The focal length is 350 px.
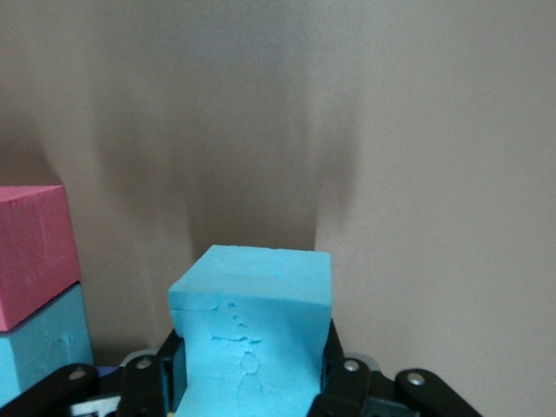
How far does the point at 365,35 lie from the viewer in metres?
0.181

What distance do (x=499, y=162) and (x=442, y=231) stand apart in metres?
0.049

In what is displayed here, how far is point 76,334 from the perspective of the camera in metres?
0.211

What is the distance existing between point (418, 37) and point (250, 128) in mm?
100

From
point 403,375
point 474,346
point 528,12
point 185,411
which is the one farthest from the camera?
point 474,346

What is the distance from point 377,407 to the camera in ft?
0.336

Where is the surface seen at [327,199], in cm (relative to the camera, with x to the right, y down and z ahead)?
(2.9, -0.5, 20.1)

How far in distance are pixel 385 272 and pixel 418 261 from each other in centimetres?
2.0

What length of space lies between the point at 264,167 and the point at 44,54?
13.3 centimetres

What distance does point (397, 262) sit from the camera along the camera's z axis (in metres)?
0.210

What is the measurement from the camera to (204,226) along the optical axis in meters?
0.206

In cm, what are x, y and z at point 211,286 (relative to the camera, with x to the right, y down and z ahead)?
(-2.5, 2.9, 12.8)

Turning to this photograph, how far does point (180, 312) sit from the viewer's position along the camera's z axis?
12.7cm

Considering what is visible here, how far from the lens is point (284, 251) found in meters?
0.170

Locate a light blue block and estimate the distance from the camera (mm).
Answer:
[253, 336], 125 mm

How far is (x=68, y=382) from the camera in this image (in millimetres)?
101

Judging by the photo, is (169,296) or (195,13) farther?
(195,13)

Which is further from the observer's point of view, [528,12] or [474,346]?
[474,346]
